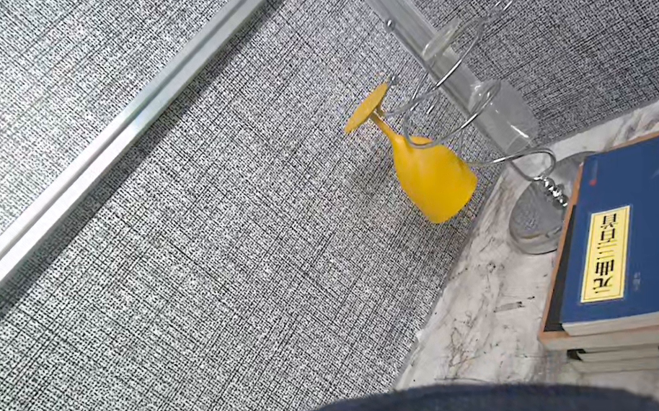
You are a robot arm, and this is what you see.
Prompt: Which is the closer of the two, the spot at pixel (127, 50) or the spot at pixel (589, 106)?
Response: the spot at pixel (127, 50)

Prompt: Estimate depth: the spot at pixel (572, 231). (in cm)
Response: approximately 44.3 centimeters

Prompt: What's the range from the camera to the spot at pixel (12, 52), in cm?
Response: approximately 57.0 centimeters

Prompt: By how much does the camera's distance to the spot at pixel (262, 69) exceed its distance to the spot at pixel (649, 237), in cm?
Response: approximately 36.4 centimeters

